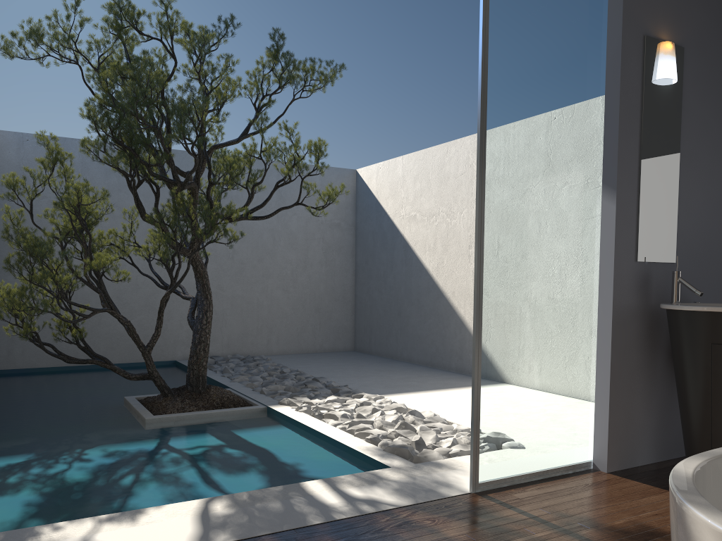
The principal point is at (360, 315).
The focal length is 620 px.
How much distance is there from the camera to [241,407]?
5.33 m

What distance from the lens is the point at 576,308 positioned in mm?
3533

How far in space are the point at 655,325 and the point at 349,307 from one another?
6096mm

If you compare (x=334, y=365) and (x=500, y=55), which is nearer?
(x=500, y=55)

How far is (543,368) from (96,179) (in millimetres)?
6296

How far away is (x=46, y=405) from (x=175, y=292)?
1487 mm

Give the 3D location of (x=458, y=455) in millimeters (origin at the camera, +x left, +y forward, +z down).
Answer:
(-612, 3911, 877)

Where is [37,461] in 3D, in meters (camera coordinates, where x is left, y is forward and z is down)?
(2.00, 3.85, 0.90)

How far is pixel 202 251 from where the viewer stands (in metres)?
5.60

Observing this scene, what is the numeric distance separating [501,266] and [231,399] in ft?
10.1

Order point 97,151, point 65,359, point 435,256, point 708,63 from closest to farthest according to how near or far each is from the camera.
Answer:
point 708,63
point 97,151
point 65,359
point 435,256

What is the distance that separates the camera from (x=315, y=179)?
9097 millimetres

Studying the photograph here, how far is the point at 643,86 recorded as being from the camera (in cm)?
353

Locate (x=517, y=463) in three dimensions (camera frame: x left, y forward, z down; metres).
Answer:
(-0.85, 3.38, 0.80)

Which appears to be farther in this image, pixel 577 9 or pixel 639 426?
pixel 639 426

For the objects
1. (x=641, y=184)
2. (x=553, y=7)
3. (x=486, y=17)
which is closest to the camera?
(x=486, y=17)

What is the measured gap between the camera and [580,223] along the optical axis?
3.51 meters

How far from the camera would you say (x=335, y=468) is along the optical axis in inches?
148

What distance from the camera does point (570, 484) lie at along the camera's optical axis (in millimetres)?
3360

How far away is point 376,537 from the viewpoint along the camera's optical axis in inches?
104

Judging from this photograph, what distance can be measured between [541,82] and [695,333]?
1538 millimetres

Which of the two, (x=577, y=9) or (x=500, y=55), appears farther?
(x=577, y=9)

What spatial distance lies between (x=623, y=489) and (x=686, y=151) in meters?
2.05
